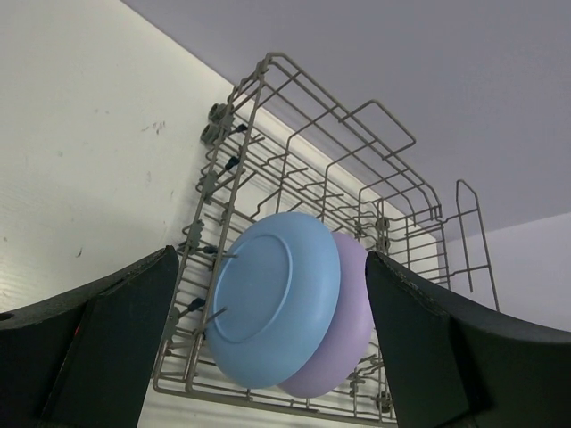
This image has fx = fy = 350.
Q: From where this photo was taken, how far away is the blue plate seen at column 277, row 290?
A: 13.5 inches.
